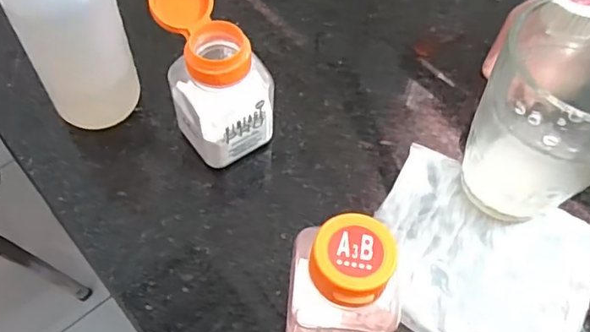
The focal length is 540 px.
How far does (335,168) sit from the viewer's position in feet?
0.939

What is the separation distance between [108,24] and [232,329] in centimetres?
15.3

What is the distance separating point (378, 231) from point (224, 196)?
10.9 centimetres

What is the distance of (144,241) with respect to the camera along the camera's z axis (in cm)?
25.9

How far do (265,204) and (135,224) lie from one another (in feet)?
0.217

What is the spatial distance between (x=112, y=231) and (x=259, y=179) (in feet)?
0.258

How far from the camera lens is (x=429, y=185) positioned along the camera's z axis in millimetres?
283

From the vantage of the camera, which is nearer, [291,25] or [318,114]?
[318,114]

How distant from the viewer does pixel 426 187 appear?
28.2 centimetres

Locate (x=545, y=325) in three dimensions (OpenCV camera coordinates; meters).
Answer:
(0.112, 0.072, 0.248)

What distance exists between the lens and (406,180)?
0.284 m

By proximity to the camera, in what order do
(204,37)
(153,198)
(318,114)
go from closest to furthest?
(204,37)
(153,198)
(318,114)

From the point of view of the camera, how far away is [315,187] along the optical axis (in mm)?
280

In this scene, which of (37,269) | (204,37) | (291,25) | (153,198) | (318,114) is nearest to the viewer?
(204,37)

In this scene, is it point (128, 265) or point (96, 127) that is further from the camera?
point (96, 127)

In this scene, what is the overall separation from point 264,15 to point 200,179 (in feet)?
0.408

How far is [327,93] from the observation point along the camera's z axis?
31.2 cm

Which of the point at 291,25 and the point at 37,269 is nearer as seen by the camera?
the point at 291,25

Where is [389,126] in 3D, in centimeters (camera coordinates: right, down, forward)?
(5.2, -2.2, 30.4)

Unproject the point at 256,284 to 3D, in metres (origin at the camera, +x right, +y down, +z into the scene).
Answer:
(-0.018, 0.056, 0.251)

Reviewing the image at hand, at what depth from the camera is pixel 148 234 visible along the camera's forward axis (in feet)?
0.857

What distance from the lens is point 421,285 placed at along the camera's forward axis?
0.254m

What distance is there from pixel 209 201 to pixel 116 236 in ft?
0.160
